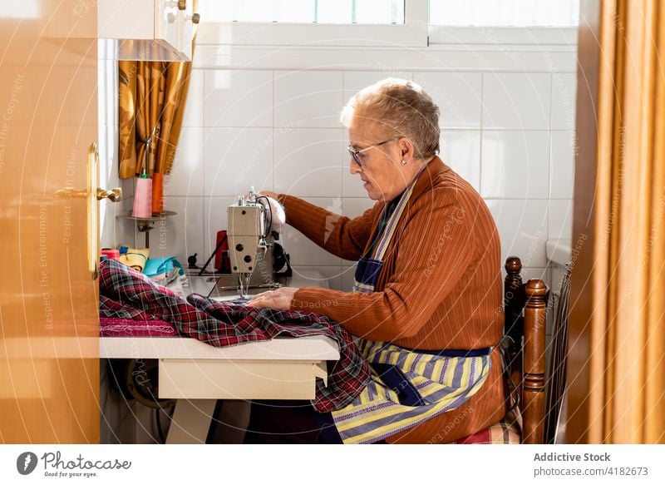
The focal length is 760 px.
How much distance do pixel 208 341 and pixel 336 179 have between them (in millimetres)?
1125

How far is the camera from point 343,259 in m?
2.47

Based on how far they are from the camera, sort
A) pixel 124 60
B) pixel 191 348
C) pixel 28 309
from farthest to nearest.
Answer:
pixel 124 60
pixel 191 348
pixel 28 309

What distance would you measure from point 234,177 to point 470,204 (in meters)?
1.04

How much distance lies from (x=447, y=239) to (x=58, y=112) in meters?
0.78

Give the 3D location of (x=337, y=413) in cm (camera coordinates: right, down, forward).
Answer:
(1, 36, 160)

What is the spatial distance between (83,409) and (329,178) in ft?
4.04

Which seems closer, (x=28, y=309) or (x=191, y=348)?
(x=28, y=309)

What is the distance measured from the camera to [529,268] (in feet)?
8.16

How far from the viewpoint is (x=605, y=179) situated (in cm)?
112

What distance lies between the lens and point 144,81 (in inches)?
89.8

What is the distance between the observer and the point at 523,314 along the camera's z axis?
182 cm

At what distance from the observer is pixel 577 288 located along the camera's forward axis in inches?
47.2

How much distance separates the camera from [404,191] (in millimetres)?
1757

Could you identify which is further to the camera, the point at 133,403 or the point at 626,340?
the point at 133,403

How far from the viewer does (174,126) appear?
2357 millimetres

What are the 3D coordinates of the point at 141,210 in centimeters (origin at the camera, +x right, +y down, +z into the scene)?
(-56, -9, 225)

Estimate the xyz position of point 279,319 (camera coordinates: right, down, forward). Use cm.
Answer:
(-10, 15, 149)

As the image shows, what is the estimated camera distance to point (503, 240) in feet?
8.18

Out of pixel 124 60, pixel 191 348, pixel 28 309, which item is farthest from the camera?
pixel 124 60

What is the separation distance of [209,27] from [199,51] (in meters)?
0.09

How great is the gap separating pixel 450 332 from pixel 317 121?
1050mm

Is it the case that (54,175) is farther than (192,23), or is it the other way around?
(192,23)
